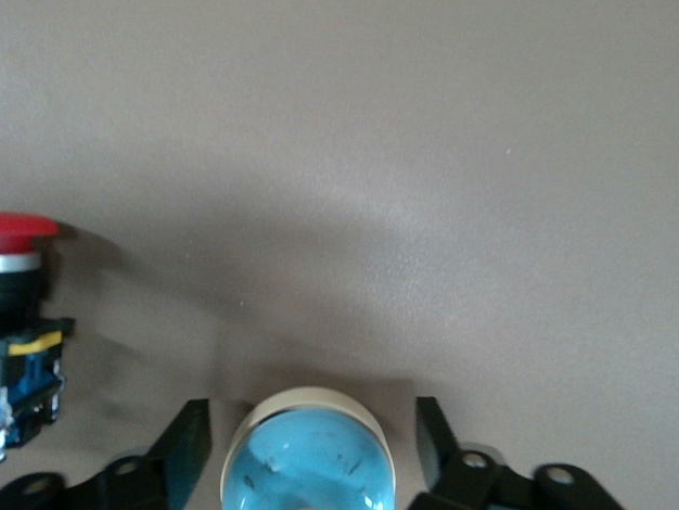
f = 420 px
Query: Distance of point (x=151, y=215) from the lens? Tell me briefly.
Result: Close to 15.6 cm.
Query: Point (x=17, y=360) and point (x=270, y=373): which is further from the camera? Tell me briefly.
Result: Point (x=270, y=373) is deeper.
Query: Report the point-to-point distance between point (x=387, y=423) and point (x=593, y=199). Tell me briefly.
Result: Close to 12.2 cm.
